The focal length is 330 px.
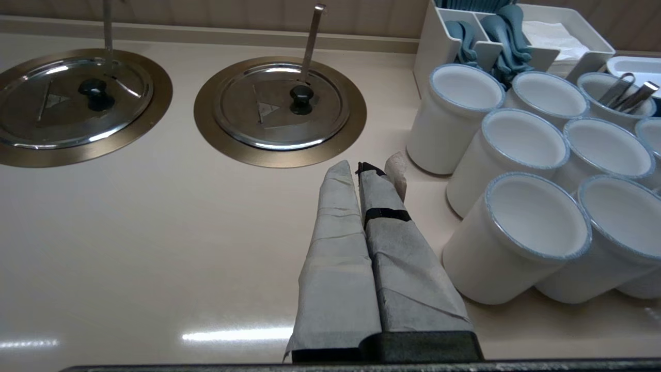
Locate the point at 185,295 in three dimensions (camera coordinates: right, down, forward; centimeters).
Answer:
(-17.1, 12.5, 38.3)

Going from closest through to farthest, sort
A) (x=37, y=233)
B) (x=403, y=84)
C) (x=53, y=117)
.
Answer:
1. (x=37, y=233)
2. (x=53, y=117)
3. (x=403, y=84)

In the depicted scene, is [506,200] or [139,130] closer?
[506,200]

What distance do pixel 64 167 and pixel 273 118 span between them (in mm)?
312

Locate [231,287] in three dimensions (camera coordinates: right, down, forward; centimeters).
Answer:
(-12.0, 11.9, 39.3)

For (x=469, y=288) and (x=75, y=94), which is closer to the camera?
(x=469, y=288)

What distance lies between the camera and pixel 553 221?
0.325 meters

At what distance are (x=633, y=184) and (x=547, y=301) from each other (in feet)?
0.550

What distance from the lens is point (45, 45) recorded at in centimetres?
63.8

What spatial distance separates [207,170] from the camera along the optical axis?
49.3cm

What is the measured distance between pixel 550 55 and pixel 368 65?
0.327 meters

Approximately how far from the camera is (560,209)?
1.081 ft

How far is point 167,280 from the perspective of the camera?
0.391 metres

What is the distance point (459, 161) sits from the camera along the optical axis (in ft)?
1.622

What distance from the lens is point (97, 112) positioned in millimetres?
533

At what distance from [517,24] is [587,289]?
0.395 metres

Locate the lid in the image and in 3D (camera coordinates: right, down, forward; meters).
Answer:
[314, 121], at (-0.031, -0.111, 0.569)

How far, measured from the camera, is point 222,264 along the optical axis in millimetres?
409
